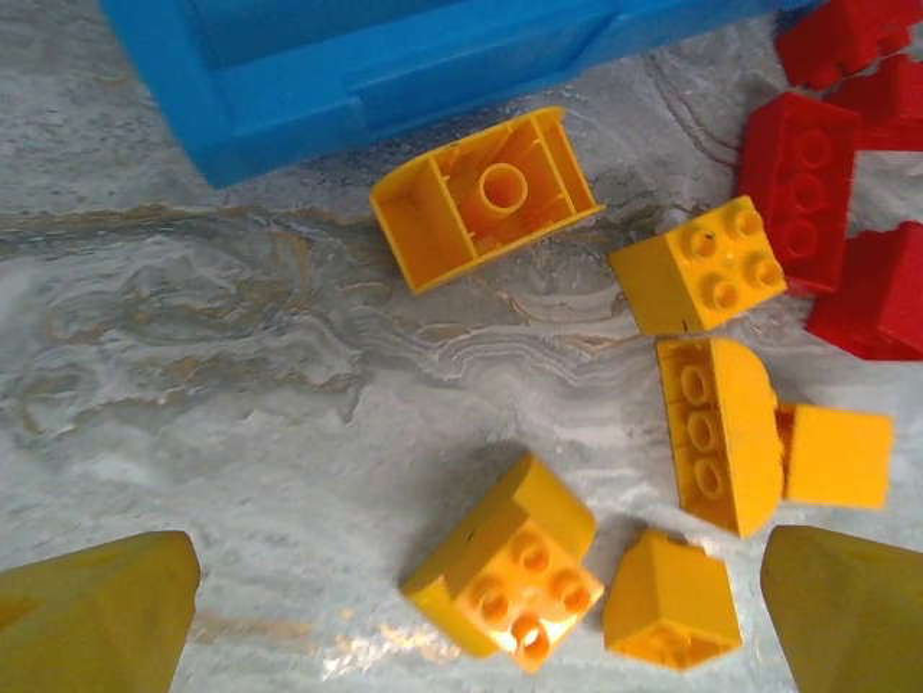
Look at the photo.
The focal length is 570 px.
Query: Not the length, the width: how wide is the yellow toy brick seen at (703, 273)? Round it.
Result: 3 centimetres
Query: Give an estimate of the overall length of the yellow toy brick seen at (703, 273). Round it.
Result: 5 centimetres
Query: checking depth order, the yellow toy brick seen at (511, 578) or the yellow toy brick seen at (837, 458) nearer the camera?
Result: the yellow toy brick seen at (511, 578)
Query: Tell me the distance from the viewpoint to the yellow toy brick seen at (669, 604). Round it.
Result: 18 centimetres
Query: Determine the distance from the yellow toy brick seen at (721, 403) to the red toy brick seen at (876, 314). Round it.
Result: 7 centimetres
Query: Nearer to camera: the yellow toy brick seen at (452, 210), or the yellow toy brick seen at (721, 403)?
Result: the yellow toy brick seen at (452, 210)
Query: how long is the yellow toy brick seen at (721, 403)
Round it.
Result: 6 centimetres
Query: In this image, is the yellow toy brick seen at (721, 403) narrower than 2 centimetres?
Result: nope
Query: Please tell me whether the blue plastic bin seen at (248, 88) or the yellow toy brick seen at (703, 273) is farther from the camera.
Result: the yellow toy brick
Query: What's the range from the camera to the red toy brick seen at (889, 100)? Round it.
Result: 19 centimetres
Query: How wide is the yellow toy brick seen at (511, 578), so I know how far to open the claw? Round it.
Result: 6 centimetres
